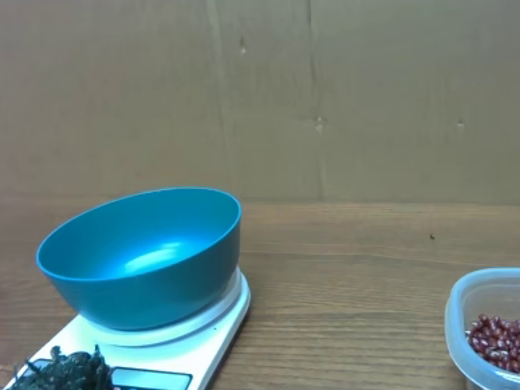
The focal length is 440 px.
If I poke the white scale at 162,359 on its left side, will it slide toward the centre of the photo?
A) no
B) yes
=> B) yes
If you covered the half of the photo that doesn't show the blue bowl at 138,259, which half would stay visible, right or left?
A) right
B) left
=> B) left
